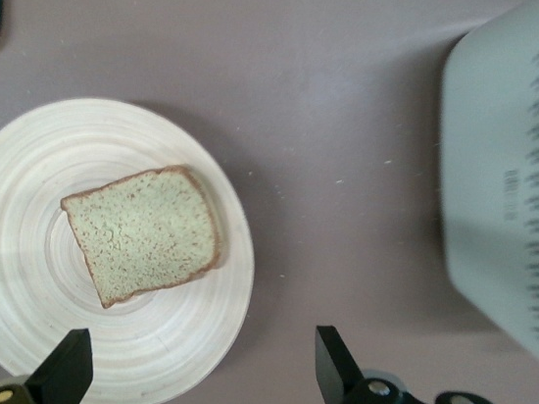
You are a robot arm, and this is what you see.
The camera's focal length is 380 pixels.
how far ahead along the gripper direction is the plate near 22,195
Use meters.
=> Roughly 0.21 m
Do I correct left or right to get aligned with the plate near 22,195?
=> Left
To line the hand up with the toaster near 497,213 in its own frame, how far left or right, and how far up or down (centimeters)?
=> 18 cm to the right; 4 cm up
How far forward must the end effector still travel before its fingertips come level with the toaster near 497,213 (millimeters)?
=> Roughly 81 mm
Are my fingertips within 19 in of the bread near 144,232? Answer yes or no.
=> Yes
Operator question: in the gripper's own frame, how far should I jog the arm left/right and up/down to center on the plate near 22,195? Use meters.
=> 0.19 m to the left; 0.04 m up
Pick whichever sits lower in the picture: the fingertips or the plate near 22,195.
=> The fingertips
